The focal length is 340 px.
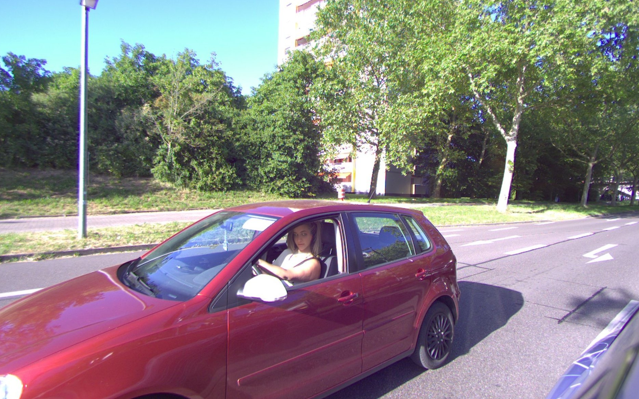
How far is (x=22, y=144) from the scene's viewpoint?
16528mm

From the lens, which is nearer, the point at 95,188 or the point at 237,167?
the point at 95,188

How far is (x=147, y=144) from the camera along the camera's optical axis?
749 inches

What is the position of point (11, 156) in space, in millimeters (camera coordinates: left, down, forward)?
(15224, -2022, 16371)

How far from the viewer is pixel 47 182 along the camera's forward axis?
634 inches

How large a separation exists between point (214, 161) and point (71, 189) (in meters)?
7.13

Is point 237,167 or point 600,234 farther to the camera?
point 237,167

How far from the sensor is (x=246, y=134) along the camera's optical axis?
22.2 meters

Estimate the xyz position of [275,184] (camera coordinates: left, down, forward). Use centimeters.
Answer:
(288, -96, 2204)

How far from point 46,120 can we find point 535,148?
47.8 metres

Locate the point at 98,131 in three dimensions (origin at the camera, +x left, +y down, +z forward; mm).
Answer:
(12294, -3630, 18460)

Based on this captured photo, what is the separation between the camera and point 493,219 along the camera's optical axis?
1873cm

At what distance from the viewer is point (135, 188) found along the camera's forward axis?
17.4 metres

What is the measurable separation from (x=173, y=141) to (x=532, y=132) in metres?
43.7

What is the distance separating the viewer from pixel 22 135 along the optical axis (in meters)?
17.0

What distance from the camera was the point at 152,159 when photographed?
1929cm

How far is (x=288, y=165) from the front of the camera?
21.7 metres

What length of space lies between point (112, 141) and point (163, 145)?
301 cm

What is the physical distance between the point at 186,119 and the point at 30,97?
24.6ft

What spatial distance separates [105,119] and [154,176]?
16.9 feet

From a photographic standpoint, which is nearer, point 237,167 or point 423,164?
point 237,167

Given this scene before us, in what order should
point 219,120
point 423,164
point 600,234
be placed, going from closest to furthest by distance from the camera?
point 600,234 < point 219,120 < point 423,164

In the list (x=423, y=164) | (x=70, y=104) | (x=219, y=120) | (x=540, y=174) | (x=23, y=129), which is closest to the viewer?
(x=23, y=129)
